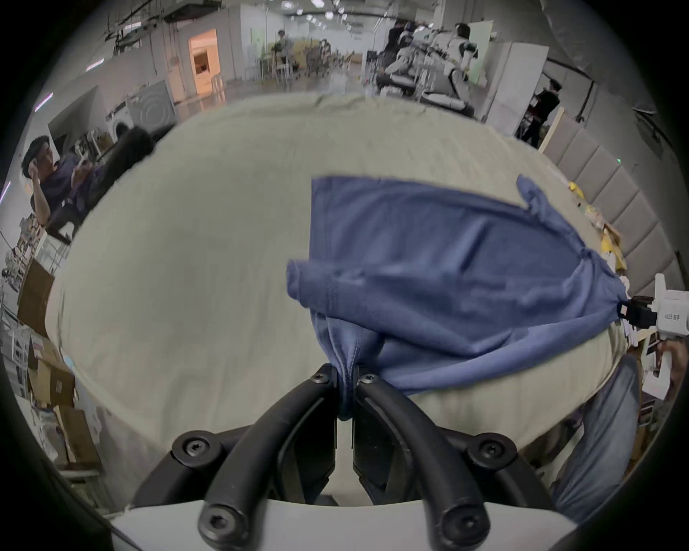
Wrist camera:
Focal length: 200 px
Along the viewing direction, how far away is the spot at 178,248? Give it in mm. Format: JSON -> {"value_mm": 201}
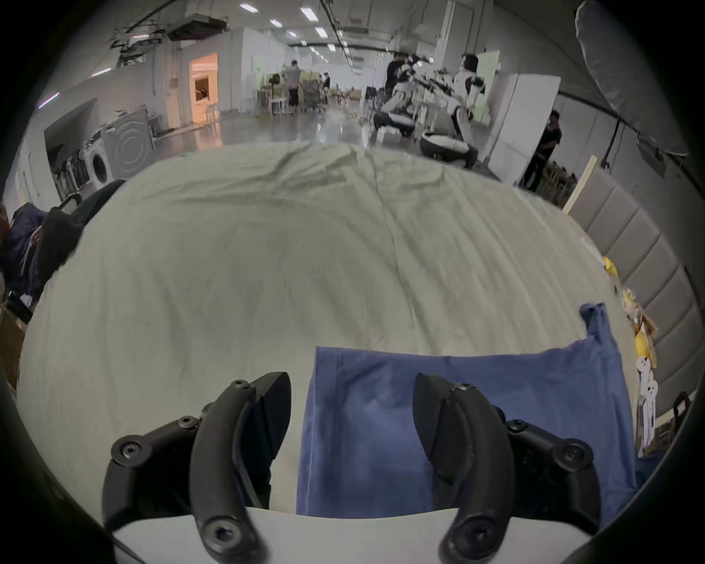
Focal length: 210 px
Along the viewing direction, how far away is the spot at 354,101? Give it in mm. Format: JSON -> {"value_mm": 4264}
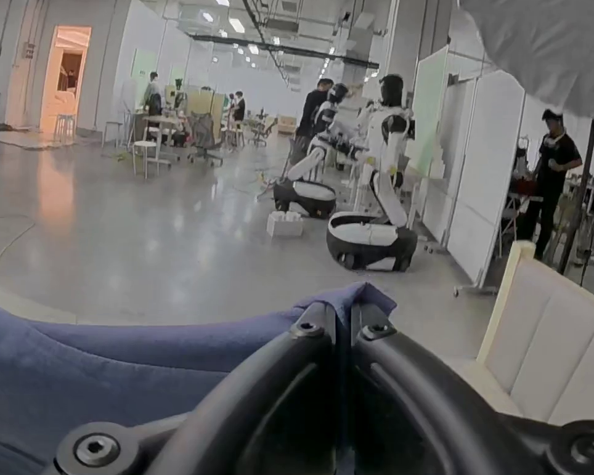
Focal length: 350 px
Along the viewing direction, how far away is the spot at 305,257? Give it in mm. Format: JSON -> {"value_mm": 2857}
